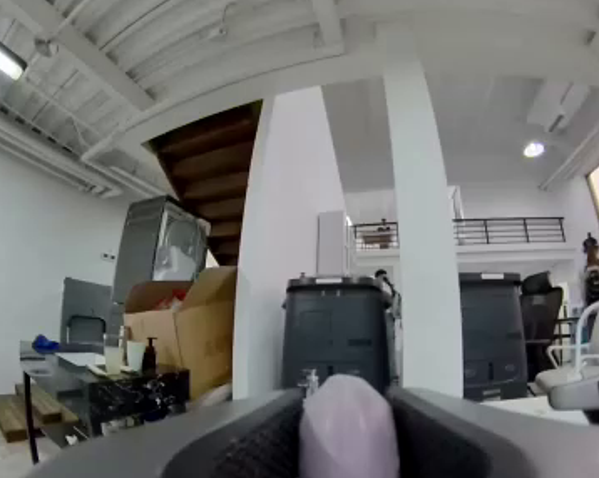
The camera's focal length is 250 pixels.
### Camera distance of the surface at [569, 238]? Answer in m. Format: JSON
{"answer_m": 4.169}

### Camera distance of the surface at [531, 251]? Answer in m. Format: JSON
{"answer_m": 4.432}

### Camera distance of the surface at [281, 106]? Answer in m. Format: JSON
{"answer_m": 1.810}

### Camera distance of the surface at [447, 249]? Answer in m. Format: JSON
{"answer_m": 0.806}

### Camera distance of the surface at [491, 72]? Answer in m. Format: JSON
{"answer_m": 1.153}

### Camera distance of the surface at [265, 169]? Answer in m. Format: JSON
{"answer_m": 1.540}

